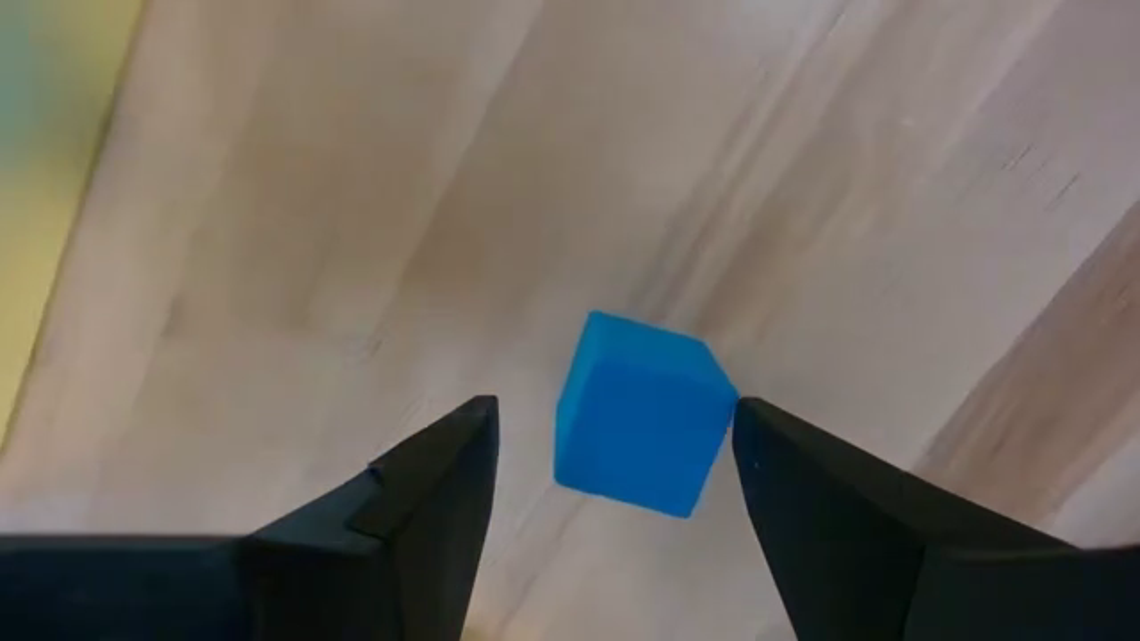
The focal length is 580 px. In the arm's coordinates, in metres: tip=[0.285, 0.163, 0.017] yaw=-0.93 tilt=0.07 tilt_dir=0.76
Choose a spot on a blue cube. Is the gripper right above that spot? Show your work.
Blue cube: at (643, 413)
Spot straight below the gripper: (627, 426)
Error right in the picture ≈ 0.003 m
Error up in the picture ≈ 0.003 m
Picture right, in the arm's axes = (cos(yaw), sin(yaw)) = (cos(-0.93), sin(-0.93)) = (0.598, -0.802)
Picture up, in the arm's axes = (-sin(yaw), cos(yaw)) = (0.802, 0.598)
Move = error right * picture right + error up * picture up = 0.003 * (0.598, -0.802) + 0.003 * (0.802, 0.598) = (0.004, -0.001) m
Goal = tip + move = (0.285, 0.163) + (0.004, -0.001) = (0.289, 0.162) m
Distance to move = sqrt(0.004^2 + (-0.001)^2) = 0.004 m
Lined up (within 0.02 m)? 0.004 < 0.02, so yes
